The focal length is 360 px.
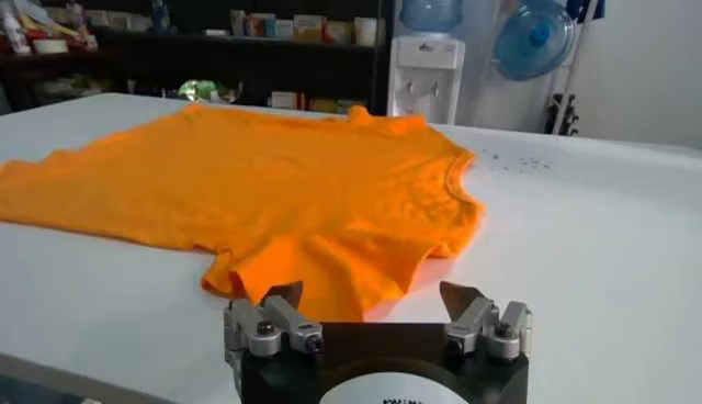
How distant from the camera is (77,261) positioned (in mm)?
295

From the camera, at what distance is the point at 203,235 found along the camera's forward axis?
1.084ft

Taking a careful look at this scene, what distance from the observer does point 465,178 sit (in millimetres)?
467

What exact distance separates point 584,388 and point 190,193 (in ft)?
1.290

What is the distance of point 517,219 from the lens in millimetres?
378

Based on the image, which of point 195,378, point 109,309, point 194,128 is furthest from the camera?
point 194,128

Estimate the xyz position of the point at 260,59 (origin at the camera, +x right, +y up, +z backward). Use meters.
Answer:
(-0.525, 0.795, -1.982)

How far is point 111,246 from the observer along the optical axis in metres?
0.317

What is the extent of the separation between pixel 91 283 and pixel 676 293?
0.456 metres

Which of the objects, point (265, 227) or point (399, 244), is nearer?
point (399, 244)

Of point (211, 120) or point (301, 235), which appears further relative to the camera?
point (211, 120)

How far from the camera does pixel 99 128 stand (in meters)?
0.603

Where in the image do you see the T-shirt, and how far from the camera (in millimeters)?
[273, 187], 425 millimeters

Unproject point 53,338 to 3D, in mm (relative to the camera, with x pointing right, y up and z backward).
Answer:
(-193, -86, -228)

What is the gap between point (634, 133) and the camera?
1.772 meters

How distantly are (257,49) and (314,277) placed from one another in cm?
197.3

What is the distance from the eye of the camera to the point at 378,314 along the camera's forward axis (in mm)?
256

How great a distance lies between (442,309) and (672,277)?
0.682ft
